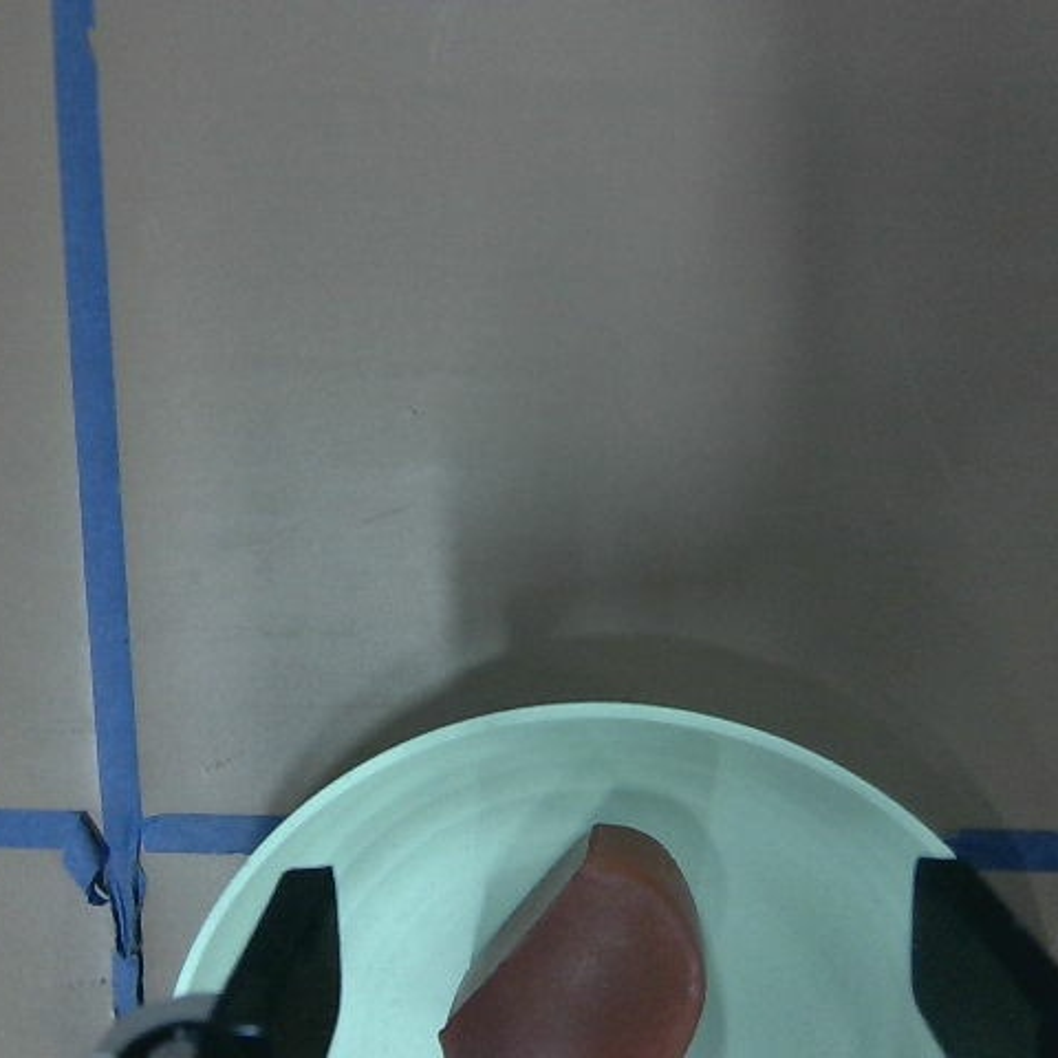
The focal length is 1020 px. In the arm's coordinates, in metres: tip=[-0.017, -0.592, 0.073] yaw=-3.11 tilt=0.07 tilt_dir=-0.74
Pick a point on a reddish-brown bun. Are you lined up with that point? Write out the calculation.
Reddish-brown bun: at (578, 970)
Where the gripper would land: (612, 769)
Error right in the picture: about -0.008 m
Error up in the picture: about -0.032 m
Picture right, in the arm's axes = (cos(yaw), sin(yaw)) = (cos(-3.11), sin(-3.11)) = (-1.000, -0.032)
Picture up, in the arm's axes = (-sin(yaw), cos(yaw)) = (0.032, -1.000)
Move = error right * picture right + error up * picture up = -0.008 * (-1.000, -0.032) + (-0.032) * (0.032, -1.000) = (0.007, 0.032) m
New position = tip + move = (-0.017, -0.592) + (0.007, 0.032) = (-0.010, -0.560) m
Distance to move = sqrt(0.007^2 + 0.032^2) = 0.033 m
Lined up (within 0.02 m)? 0.033 >= 0.02, so no
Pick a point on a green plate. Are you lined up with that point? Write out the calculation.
Green plate: at (799, 816)
Where the gripper would land: (612, 769)
Error right in the picture: about 0.041 m
Error up in the picture: about -0.010 m
Picture right, in the arm's axes = (cos(yaw), sin(yaw)) = (cos(-3.11), sin(-3.11)) = (-1.000, -0.032)
Picture up, in the arm's axes = (-sin(yaw), cos(yaw)) = (0.032, -1.000)
Move = error right * picture right + error up * picture up = 0.041 * (-1.000, -0.032) + (-0.010) * (0.032, -1.000) = (-0.041, 0.009) m
New position = tip + move = (-0.017, -0.592) + (-0.041, 0.009) = (-0.058, -0.583) m
Distance to move = sqrt((-0.041)^2 + 0.009^2) = 0.042 m
Lined up (within 0.02 m)? 0.042 >= 0.02, so no
